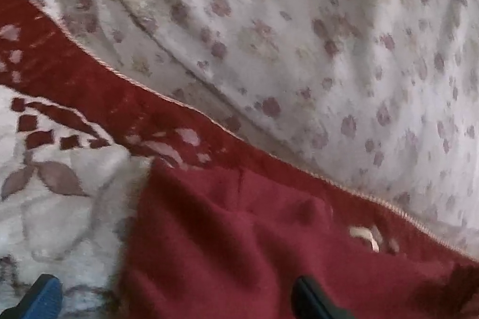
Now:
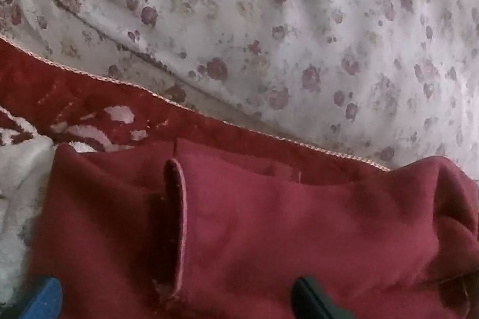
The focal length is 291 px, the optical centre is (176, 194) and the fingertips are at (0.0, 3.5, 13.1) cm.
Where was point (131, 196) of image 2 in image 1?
[219, 214]
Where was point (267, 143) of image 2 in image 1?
[305, 178]
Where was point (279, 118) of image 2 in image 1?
[317, 157]
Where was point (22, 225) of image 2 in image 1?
[116, 223]
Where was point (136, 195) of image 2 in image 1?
[222, 213]
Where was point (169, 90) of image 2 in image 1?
[227, 120]
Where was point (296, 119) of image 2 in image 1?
[331, 160]
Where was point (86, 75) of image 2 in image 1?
[153, 93]
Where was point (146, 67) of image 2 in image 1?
[208, 96]
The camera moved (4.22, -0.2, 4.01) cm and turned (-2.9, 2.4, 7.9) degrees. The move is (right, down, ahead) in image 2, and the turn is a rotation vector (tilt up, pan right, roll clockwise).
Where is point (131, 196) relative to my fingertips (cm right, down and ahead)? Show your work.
Match in image 1: (219, 214)
Lens distortion: small
Corrected for the turn = (219, 214) rotated by (2.9, -2.4, -7.9) degrees = (208, 194)
Disparity in x = 208 - 131 = 77 px
Pixels from centre = 208 - 176 = 32 px
Depth = (focal length · move right - pixels from centre · move ahead) / disparity = (291 · 4.22 - 32 · 4.01) / 77 = (1228.02 - 128.32) / 77 = 1099.7 / 77 = 14.3 cm
Right of the camera = (x - centre x) · depth / focal length = (131 - 176) · 14.3 / 291 = -2.2 cm
Down from the camera = (y - centre y) · depth / focal length = (196 - 194) · 14.3 / 291 = 0.1 cm
Offset = (right, down, depth) - fingertips = (-2.2, 0.1, 14.3) - (0.0, 3.5, 13.1) = (-2.2, -3.4, 1.2) cm
Would the fingertips close on that exact spot? no
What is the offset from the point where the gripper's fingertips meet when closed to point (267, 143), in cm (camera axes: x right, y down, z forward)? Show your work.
Match in image 1: (305, 178)
Lens distortion: too large to triangulate
Depth ≈ 31.0 cm
Right of the camera ≈ 10.2 cm
Down from the camera ≈ -5.7 cm
Offset = (right, down, depth) - fingertips = (10.2, -5.7, 31.0) - (0.0, 3.5, 13.1) = (10.2, -9.2, 17.9) cm
Would the fingertips close on that exact spot? no
